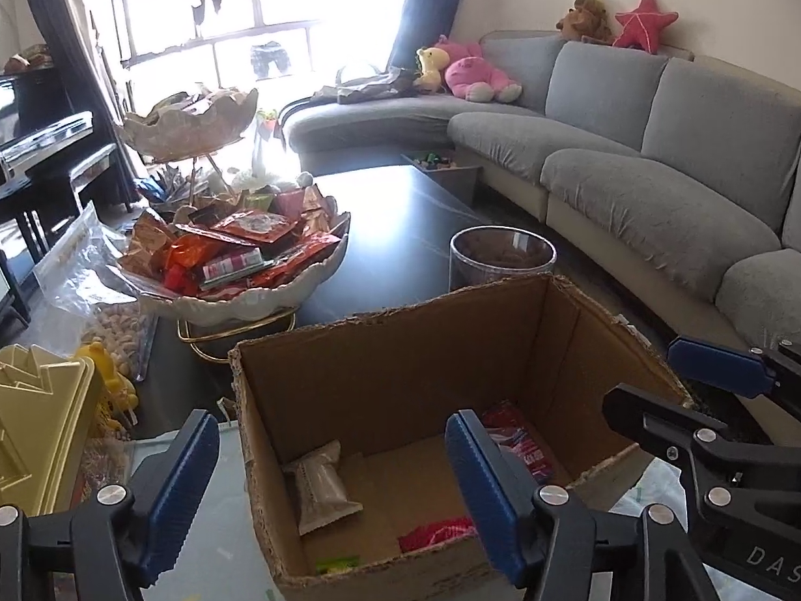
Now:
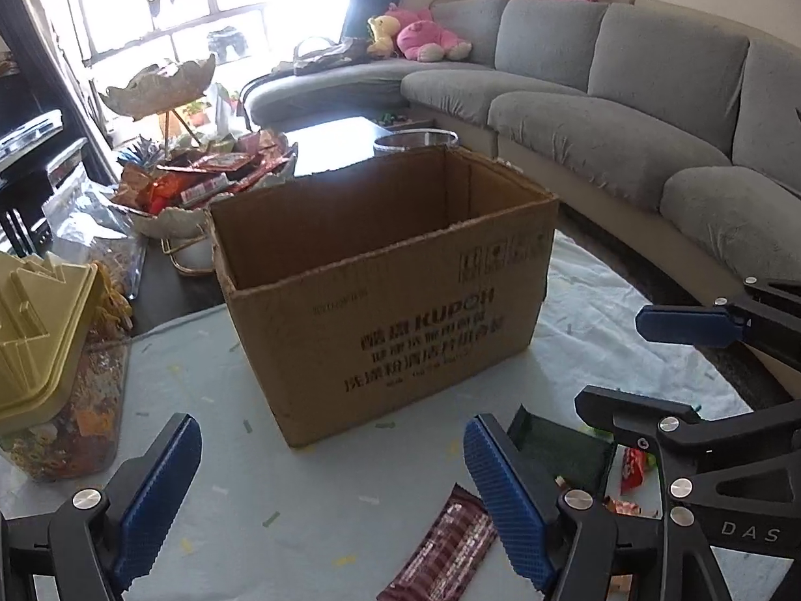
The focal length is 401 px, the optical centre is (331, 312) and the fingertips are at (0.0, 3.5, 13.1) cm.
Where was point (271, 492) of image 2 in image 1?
out of view
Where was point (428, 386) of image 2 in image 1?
[489, 581]
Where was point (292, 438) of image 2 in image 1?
out of view
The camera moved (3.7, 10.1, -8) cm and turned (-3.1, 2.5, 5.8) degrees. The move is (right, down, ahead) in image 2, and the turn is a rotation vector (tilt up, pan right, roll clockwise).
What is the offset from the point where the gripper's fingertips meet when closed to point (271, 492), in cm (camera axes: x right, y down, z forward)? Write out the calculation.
Match in image 1: out of view, so can't triangulate
Estimated depth ≈ 27.2 cm
Right of the camera ≈ -4.5 cm
Down from the camera ≈ 13.2 cm
From the fingertips = (right, down, depth) − fingertips = (-4.5, 13.2, 27.2) − (0.0, 3.5, 13.1) = (-4.5, 9.7, 14.1) cm
Between the fingers? no
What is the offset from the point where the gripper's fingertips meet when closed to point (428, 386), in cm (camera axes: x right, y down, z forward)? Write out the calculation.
Match in image 1: (489, 581)
Lens distortion: too large to triangulate
Estimated depth ≈ 30.6 cm
Right of the camera ≈ 7.7 cm
Down from the camera ≈ 5.9 cm
From the fingertips = (right, down, depth) − fingertips = (7.7, 5.9, 30.6) − (0.0, 3.5, 13.1) = (7.7, 2.4, 17.5) cm
Between the fingers? no
